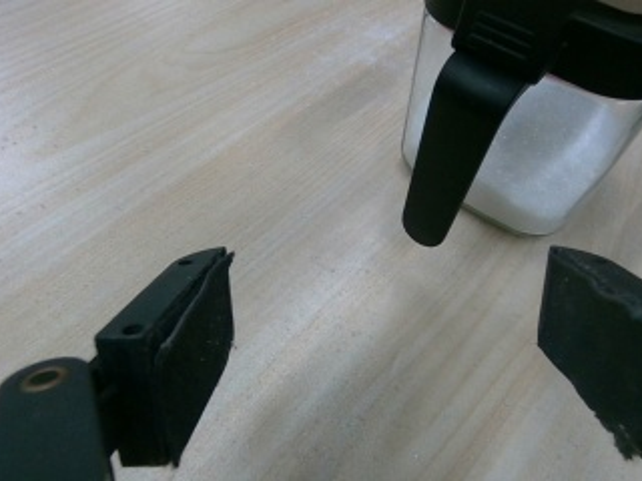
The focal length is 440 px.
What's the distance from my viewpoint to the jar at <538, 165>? about 13.4 centimetres
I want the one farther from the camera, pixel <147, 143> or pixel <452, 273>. pixel <147, 143>
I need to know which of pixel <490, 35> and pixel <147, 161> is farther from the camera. pixel <147, 161>
